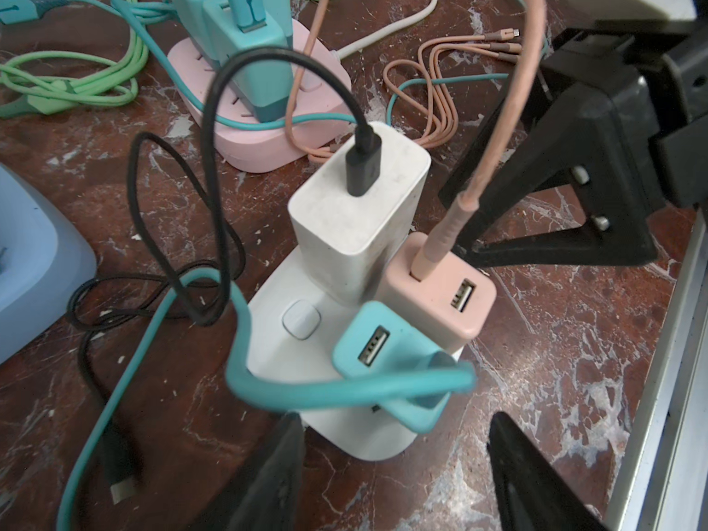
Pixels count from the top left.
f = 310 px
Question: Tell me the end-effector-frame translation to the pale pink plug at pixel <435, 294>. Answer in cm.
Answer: 1.6 centimetres to the right; 2.3 centimetres up; 3.6 centimetres forward

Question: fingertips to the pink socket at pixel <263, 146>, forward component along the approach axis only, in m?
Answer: 0.133 metres

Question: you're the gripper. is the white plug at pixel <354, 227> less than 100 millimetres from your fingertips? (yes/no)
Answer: Yes

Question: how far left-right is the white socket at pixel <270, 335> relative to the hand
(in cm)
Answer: 5.7 centimetres to the left

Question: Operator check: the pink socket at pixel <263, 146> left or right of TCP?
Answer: Left

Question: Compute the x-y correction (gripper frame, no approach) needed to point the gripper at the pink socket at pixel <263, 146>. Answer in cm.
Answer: 7.8 centimetres to the left; 5.8 centimetres up

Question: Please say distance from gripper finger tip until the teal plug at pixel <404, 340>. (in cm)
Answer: 2.6 centimetres

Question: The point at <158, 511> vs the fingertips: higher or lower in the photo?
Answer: Lower

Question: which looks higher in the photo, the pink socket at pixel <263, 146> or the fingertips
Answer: The pink socket at pixel <263, 146>

